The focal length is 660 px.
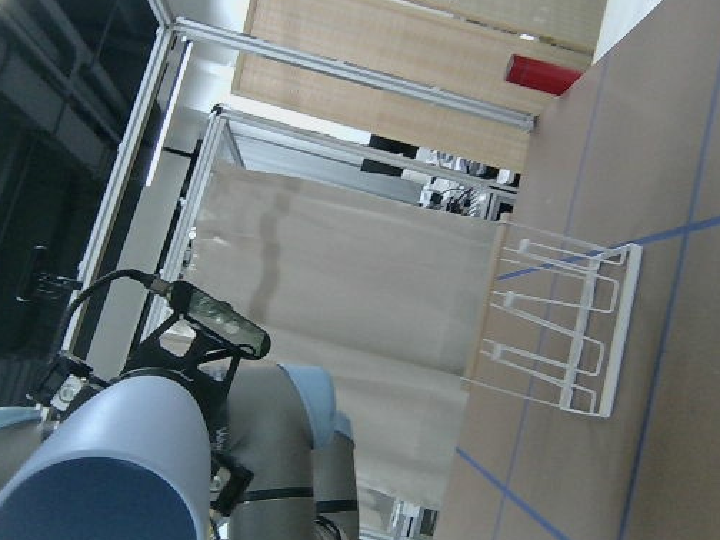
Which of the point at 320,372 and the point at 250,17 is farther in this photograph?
the point at 250,17

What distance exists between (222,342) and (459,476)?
3.479ft

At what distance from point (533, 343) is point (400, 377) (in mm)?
928

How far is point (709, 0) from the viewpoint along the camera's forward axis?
858mm

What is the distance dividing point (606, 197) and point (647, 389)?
370 millimetres

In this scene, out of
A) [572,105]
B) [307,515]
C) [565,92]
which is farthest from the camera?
[565,92]

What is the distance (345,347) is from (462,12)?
1.108 m

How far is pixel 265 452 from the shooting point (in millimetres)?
551

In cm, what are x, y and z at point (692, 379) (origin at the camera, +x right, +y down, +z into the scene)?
(34.2, 11.2, 69.0)

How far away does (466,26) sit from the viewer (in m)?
1.988

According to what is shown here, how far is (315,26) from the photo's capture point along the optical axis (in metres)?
1.983

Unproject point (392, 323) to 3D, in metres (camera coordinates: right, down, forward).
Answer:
(0.103, 0.172, 2.129)

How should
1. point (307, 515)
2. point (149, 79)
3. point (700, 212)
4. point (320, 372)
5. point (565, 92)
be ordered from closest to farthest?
point (307, 515) < point (320, 372) < point (700, 212) < point (565, 92) < point (149, 79)

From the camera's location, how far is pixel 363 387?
6.814ft

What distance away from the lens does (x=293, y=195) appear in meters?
2.179

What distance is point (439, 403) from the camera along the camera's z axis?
2073 mm

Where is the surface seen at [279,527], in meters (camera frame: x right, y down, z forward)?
(-0.064, 0.203, 0.524)

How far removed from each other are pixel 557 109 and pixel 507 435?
0.698 meters

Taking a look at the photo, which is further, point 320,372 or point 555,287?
point 555,287

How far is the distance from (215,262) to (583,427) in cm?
148.3

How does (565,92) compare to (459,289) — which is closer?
(565,92)

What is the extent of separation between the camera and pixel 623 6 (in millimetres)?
1477

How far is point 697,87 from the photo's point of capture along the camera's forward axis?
0.829 metres
